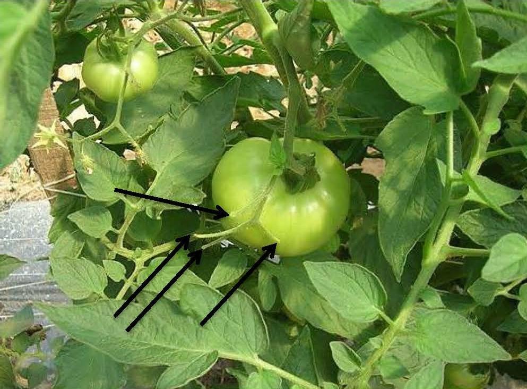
The width across the large green tomato seen at [281, 204] works out to 7.6cm.
The distance from the camera to the large green tomato seen at [281, 204] is 55.8cm.
The span of the green leaflet seen at [166, 328] along its longest direction is 11.0cm.
